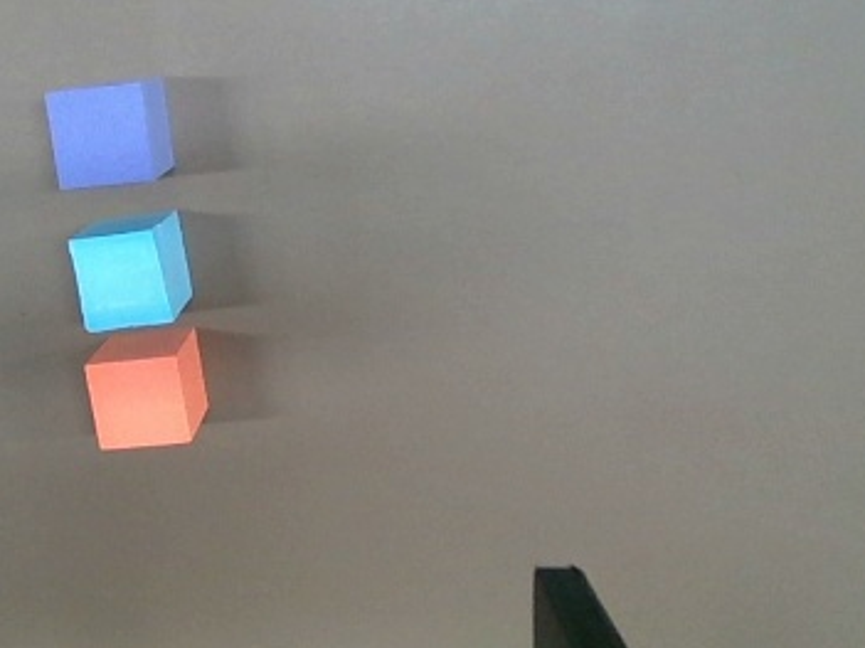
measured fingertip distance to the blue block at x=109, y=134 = 44.1 cm
